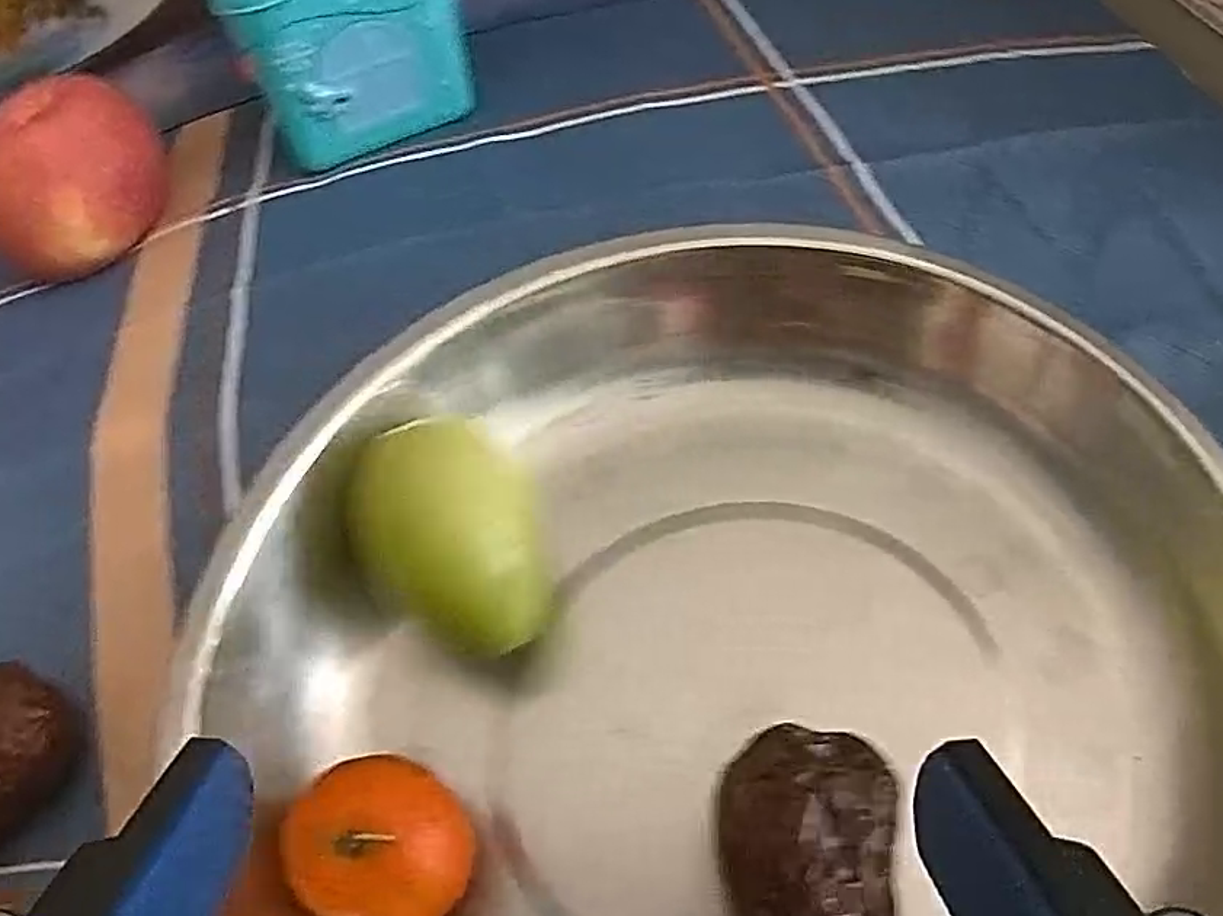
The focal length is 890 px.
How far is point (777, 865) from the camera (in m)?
0.131
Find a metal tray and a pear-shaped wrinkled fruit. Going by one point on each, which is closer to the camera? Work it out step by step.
Metal tray: at (844, 480), depth ≈ 19.9 cm
Pear-shaped wrinkled fruit: at (439, 506), depth ≈ 16.8 cm
Depths: 16.8 < 19.9
Closer to the camera: pear-shaped wrinkled fruit
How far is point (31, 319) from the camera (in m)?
0.273
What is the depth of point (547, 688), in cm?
18.4
